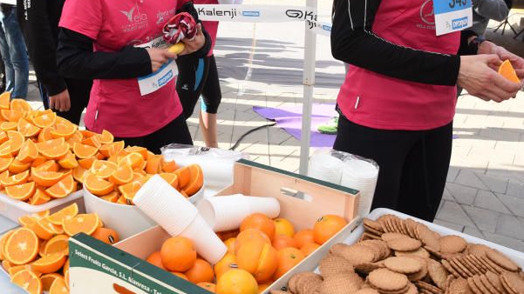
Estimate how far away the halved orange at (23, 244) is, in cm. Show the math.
Opposite edges: (21, 227), (21, 265)
Actual span ≈ 8.6 cm
Apparent span = 265 - 227 = 38 px
Focal length ≈ 570 px
Depth = focal length × actual span / apparent span = 570 × 8.6 / 38 = 129.0 cm
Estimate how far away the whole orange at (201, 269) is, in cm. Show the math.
Opposite edges: (184, 274), (214, 273)
Actual span ≈ 6.2 cm
Apparent span = √((214 - 184)² + (274 - 273)²) = 30 px
Depth = focal length × actual span / apparent span = 570 × 6.2 / 30 = 117.8 cm
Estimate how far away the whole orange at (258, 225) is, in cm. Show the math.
Opposite edges: (241, 222), (275, 231)
Actual span ≈ 8.4 cm
Apparent span = √((275 - 241)² + (231 - 222)²) = 35 px
Depth = focal length × actual span / apparent span = 570 × 8.4 / 35 = 136.8 cm
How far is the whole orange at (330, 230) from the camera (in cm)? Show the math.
Opposite edges: (313, 240), (343, 218)
Actual span ≈ 8.7 cm
Apparent span = √((343 - 313)² + (240 - 218)²) = 37 px
Depth = focal length × actual span / apparent span = 570 × 8.7 / 37 = 134.0 cm
